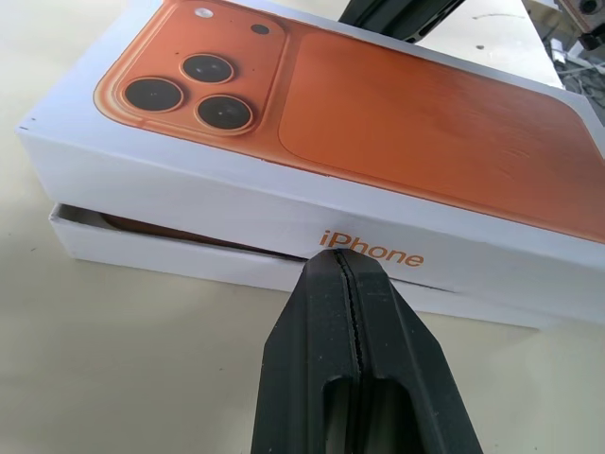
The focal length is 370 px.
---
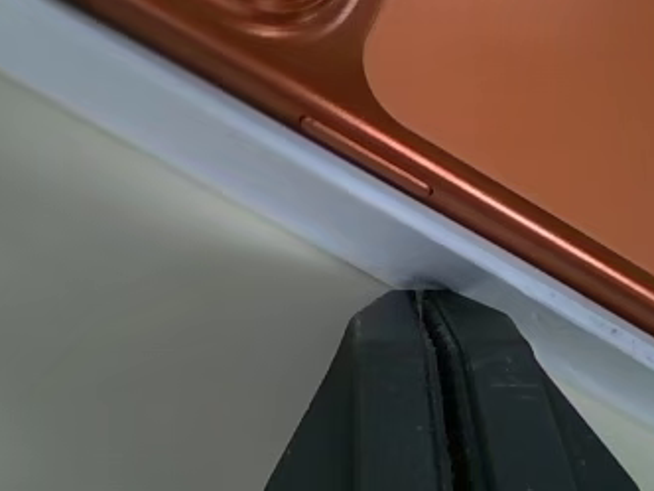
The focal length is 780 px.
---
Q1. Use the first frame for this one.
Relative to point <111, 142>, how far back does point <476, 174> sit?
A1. 2.1 cm.

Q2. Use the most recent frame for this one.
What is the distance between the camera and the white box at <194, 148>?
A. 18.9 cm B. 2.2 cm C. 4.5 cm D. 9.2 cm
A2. D.

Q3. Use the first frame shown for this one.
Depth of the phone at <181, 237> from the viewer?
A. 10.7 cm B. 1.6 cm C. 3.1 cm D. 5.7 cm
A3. A.

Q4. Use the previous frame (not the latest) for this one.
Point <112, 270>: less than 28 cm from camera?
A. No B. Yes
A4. B.

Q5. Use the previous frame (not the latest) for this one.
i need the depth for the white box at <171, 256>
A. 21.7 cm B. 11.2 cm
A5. B.

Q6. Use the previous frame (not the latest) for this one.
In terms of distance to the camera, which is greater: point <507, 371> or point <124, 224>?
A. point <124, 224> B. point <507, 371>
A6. B.

